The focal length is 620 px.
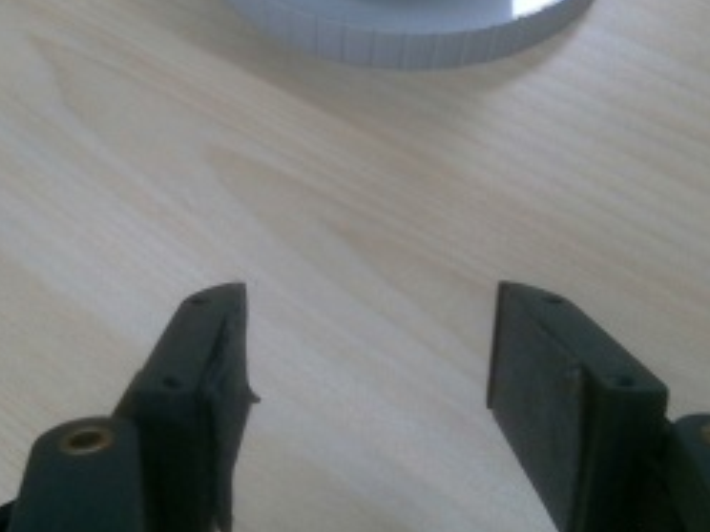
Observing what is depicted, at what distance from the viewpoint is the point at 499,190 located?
0.20 metres

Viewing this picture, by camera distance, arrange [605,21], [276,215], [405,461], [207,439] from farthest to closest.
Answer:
[605,21]
[276,215]
[405,461]
[207,439]

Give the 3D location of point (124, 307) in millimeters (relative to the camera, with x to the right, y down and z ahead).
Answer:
(-67, 12, 175)

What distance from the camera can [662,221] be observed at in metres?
0.20

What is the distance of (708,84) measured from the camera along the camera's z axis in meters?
0.23

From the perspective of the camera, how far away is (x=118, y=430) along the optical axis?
67 mm

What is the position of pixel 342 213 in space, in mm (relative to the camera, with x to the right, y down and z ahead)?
(-4, -16, 194)

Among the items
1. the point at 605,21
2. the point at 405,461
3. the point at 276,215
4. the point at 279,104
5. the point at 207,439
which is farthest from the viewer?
the point at 605,21

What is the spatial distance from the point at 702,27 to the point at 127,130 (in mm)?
211

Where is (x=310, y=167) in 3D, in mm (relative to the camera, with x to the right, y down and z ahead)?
(-15, -32, 201)

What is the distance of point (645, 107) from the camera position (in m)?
0.22

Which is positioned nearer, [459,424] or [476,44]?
[459,424]

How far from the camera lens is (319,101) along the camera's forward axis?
0.21 m

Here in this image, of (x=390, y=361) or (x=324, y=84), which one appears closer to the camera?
(x=390, y=361)

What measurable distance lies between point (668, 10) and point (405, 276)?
0.15 metres

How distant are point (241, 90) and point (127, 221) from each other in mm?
63

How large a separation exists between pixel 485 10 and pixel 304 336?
0.13 metres

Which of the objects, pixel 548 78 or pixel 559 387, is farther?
pixel 548 78

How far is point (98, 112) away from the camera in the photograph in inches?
8.18

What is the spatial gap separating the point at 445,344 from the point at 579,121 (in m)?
0.10

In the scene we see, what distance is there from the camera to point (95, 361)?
0.17 meters

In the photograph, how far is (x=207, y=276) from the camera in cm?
18.1

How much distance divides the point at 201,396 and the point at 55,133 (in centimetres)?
16.6
